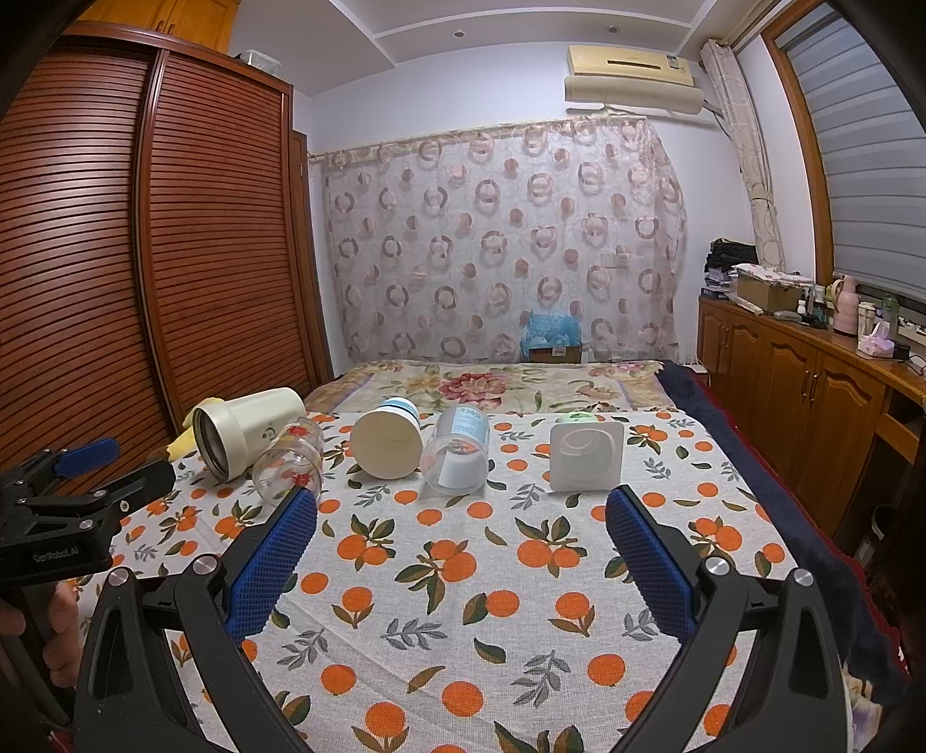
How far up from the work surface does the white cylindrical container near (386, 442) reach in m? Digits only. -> 0.066
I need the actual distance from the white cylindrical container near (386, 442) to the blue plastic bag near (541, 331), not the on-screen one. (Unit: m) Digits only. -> 1.893
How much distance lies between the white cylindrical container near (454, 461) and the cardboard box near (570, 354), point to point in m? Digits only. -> 1.746
